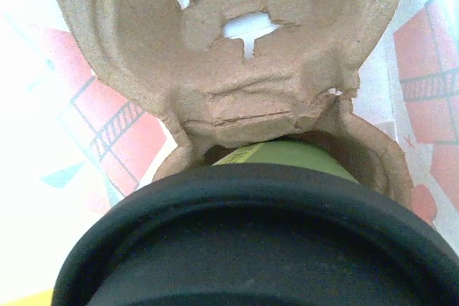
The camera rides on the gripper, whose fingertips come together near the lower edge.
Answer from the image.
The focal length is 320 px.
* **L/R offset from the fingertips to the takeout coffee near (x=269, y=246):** 2 mm right
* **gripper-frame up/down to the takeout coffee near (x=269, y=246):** 38 mm up
